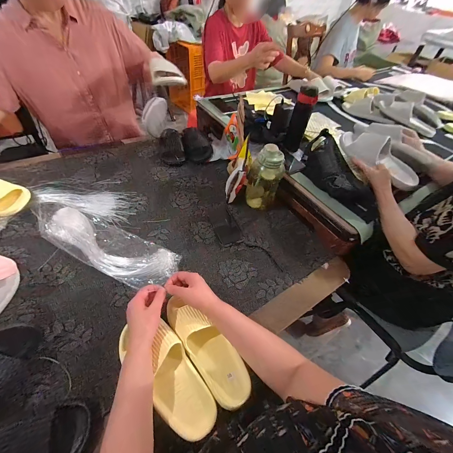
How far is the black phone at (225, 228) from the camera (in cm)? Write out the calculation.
Edge pixels: (216, 207), (234, 244)
Actual size across the line of sight: about 13.5 cm
Size in pixels = sqrt((234 - 216)^2 + (244 - 207)^2) = 41 px
Focal length: about 220 px
Distance = focal length * actual size / size in pixels = 220 * 13.5 / 41 = 72.4 cm
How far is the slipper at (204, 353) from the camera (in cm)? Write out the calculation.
Edge pixels: (171, 297), (239, 408)
Actual size across the line of sight: about 27.3 cm
Size in pixels = sqrt((239 - 171)^2 + (408 - 297)^2) = 130 px
Distance = focal length * actual size / size in pixels = 220 * 27.3 / 130 = 46.2 cm
